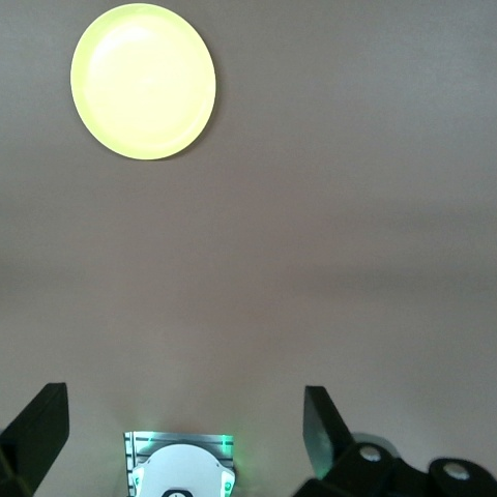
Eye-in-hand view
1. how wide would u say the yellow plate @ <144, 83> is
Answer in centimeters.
about 18.4 centimeters
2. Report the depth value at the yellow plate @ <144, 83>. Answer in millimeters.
about 516 millimeters
